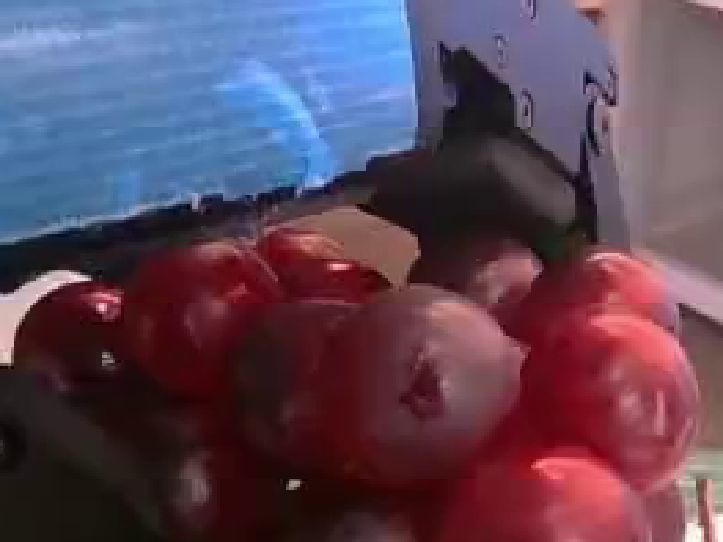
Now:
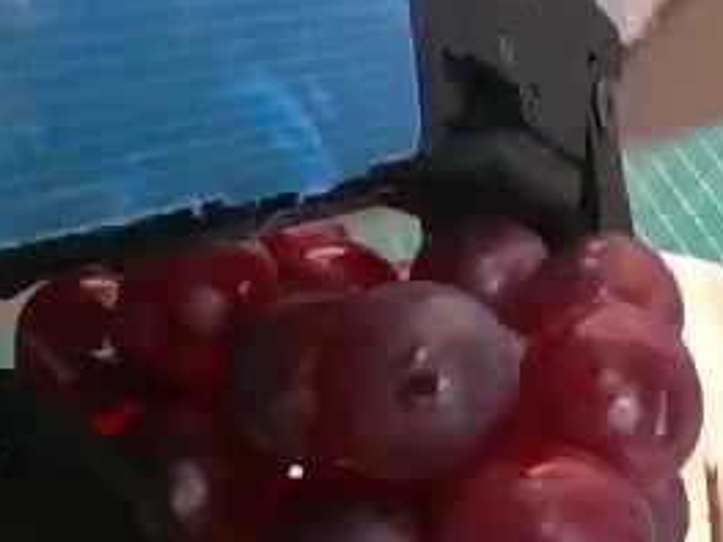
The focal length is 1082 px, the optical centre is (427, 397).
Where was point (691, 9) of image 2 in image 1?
out of view
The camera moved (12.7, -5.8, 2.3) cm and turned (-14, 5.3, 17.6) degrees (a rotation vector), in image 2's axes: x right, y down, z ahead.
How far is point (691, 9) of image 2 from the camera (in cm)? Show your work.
In image 1: out of view, so can't triangulate
Estimated depth ≈ 184.8 cm
